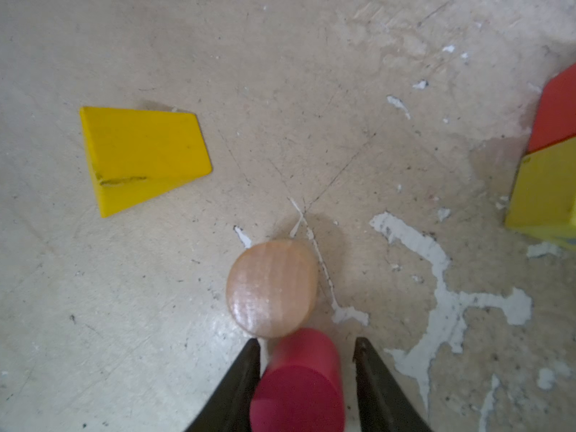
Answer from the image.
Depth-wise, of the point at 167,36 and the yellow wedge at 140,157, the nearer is the yellow wedge at 140,157.
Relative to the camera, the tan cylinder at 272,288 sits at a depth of 81 mm.
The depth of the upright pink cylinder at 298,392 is 73 mm.
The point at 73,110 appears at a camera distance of 131 mm.
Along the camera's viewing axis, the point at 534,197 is 83 mm out.
